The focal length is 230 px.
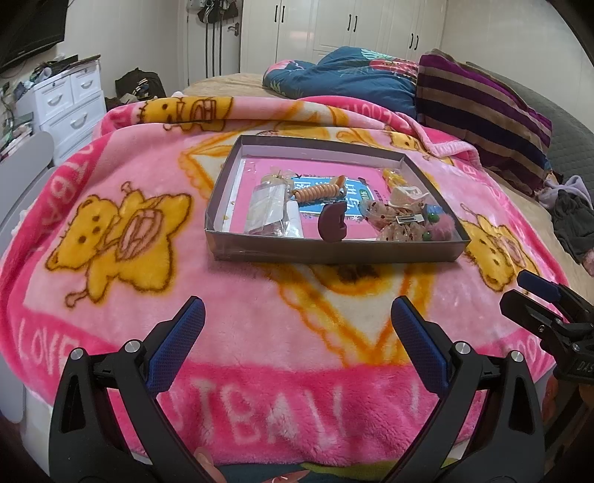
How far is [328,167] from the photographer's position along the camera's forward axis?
14.44 inches

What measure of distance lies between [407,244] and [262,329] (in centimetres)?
15.7

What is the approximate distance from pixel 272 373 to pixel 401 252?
0.168 meters

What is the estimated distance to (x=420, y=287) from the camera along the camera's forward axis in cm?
21.7

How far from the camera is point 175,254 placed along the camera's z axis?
212 millimetres

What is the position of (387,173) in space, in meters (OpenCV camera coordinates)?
(0.154, -0.109, 0.359)

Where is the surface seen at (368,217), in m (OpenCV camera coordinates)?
(0.090, -0.025, 0.278)

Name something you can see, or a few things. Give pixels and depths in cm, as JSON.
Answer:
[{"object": "shallow grey box", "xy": [327, 253], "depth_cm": 20.8}, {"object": "pink bear-print blanket", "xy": [123, 282], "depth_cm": 17.4}]

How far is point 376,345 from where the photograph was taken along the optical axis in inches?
6.76

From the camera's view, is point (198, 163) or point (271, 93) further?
point (271, 93)

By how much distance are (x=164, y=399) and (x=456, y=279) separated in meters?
0.324

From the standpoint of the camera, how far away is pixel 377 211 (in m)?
0.273

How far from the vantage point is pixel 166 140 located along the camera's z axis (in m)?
0.368

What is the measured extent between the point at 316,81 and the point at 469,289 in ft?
2.316

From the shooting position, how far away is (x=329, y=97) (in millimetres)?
523

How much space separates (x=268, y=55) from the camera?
6.307 feet

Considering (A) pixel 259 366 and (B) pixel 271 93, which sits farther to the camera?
(B) pixel 271 93

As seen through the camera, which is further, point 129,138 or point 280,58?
point 280,58
